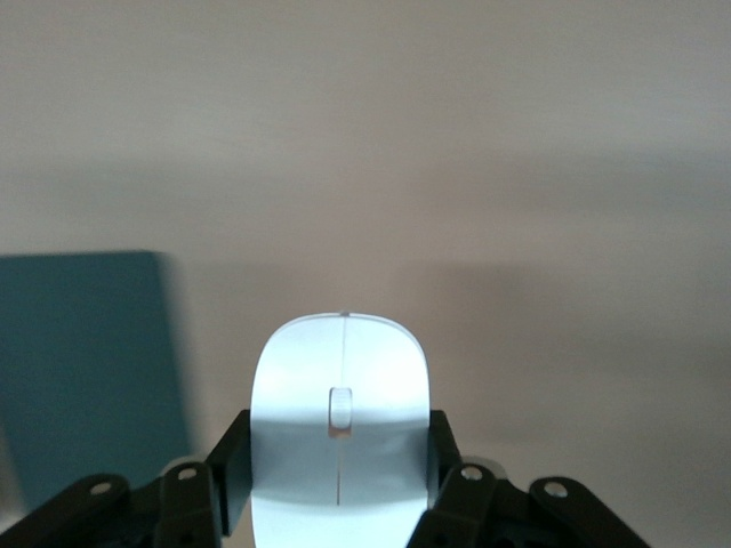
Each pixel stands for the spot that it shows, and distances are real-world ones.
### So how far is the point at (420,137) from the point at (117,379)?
0.25 metres

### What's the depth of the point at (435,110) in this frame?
0.23 metres

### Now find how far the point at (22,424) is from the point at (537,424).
0.35 metres

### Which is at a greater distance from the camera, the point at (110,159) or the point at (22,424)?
the point at (22,424)

